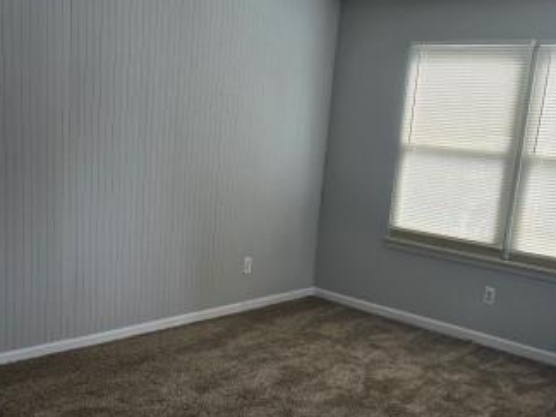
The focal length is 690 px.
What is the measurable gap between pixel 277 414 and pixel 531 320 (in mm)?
2048

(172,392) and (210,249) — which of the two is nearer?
(172,392)

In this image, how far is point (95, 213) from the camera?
13.5 ft

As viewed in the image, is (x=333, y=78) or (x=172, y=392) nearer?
(x=172, y=392)

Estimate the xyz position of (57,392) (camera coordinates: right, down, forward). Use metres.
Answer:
(-1.12, 0.93, 3.44)

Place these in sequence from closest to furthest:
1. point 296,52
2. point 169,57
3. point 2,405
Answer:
1. point 2,405
2. point 169,57
3. point 296,52

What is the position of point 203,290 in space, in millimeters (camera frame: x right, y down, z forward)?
(-527, 583, 4844)

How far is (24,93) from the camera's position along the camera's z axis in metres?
3.69

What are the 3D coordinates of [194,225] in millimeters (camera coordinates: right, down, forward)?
(-568, 121, 4714)

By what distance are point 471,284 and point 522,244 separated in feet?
1.49

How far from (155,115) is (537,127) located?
2422 millimetres

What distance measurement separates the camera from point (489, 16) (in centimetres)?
467

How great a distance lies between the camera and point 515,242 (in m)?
4.63

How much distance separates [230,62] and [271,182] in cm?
95

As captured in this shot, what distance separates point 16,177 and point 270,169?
6.55ft

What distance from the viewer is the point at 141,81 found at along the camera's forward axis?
424 cm

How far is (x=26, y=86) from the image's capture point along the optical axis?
12.1 ft

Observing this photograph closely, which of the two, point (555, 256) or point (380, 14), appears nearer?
point (555, 256)

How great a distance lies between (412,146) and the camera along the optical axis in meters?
5.12

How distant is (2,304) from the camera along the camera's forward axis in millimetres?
3738

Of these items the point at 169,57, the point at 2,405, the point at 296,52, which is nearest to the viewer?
the point at 2,405

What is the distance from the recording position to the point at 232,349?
4277mm

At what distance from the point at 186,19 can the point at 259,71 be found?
74 centimetres
